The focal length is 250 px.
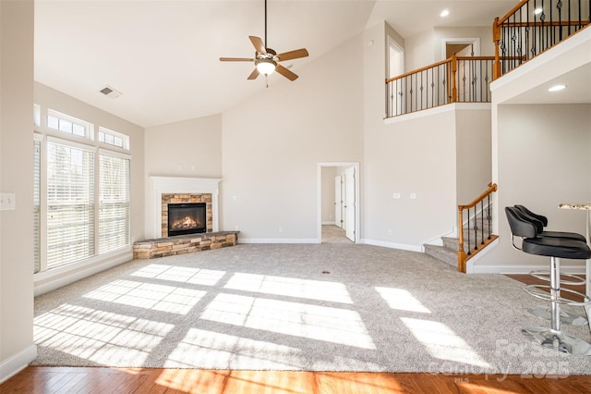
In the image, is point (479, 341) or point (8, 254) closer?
point (8, 254)

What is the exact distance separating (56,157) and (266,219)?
4171mm

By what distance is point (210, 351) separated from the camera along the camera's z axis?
2.02m

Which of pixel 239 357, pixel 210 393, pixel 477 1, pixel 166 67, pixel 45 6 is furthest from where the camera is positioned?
pixel 477 1

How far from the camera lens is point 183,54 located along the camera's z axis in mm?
3924

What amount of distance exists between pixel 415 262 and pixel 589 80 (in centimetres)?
332

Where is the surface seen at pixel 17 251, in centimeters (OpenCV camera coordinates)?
(-200, 39, 182)

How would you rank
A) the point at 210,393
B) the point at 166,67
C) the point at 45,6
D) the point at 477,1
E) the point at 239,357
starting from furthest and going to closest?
the point at 477,1
the point at 166,67
the point at 45,6
the point at 239,357
the point at 210,393

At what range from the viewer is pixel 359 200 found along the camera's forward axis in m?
6.50

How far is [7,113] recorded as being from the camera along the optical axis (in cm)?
177

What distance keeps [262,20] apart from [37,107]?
3.41 metres

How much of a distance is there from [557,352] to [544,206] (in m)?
2.69

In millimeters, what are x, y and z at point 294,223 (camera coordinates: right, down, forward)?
(-36, 685, 6602)

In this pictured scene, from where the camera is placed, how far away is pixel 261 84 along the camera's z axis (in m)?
6.31

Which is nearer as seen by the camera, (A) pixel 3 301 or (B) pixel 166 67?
(A) pixel 3 301

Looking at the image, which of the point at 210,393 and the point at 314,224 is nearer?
the point at 210,393

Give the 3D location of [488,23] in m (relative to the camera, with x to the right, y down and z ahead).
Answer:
(4.76, -4.26, 6.24)

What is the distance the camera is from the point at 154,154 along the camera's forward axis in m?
5.60

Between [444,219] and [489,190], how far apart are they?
1427mm

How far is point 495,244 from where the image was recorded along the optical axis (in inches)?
157

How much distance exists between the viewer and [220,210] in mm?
6570

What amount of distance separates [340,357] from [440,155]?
15.4 ft

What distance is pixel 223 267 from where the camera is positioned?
4.39 meters
